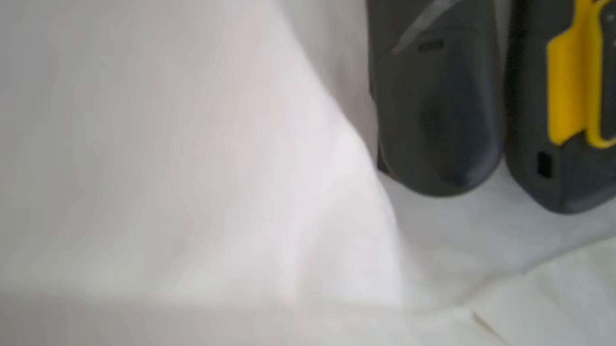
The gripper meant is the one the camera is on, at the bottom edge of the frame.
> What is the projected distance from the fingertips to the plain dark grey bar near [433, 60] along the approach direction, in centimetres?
1.8 centimetres
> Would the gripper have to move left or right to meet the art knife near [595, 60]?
right
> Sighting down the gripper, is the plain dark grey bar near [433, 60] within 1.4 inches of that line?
no
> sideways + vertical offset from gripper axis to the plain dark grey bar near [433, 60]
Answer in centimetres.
right by 2.8 centimetres; up by 7.4 centimetres
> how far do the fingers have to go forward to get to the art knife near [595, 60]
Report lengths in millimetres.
11 millimetres
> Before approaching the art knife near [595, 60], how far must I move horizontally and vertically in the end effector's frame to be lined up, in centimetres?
right by 6.5 centimetres; up by 7.6 centimetres
